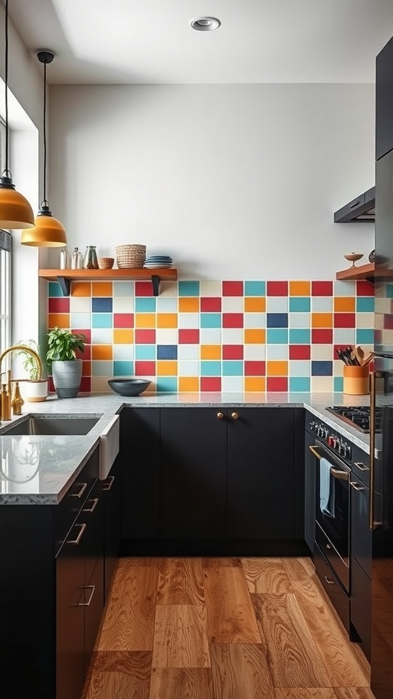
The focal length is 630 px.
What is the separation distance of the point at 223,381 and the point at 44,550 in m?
2.42

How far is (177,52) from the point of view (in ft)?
11.3

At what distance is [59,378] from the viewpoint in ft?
12.0

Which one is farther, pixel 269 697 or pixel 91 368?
pixel 91 368

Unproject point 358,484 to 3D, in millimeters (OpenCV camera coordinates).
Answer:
(609, 509, 2373)

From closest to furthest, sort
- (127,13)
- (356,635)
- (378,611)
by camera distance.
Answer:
(378,611) → (356,635) → (127,13)

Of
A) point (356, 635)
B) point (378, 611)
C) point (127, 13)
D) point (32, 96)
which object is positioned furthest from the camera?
point (32, 96)

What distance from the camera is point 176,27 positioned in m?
3.14

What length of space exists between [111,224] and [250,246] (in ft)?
2.87

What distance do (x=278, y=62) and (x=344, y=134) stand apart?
645mm

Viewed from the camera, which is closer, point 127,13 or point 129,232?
point 127,13

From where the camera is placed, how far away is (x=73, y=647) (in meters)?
1.89

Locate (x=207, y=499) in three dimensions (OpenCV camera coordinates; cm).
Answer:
(6, 81, 342)

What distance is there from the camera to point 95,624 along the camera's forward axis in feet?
7.97

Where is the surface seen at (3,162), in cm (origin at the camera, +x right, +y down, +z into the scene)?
(-109, -106, 356)

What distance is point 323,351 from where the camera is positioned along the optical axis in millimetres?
3957

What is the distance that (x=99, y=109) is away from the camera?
153 inches

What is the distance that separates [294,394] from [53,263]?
1699 millimetres

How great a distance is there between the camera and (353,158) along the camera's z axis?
12.9 feet

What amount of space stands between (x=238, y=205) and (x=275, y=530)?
6.41 ft

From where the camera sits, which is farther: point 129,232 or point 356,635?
point 129,232

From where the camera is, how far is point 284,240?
3.94 metres

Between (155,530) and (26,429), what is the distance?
0.92 meters
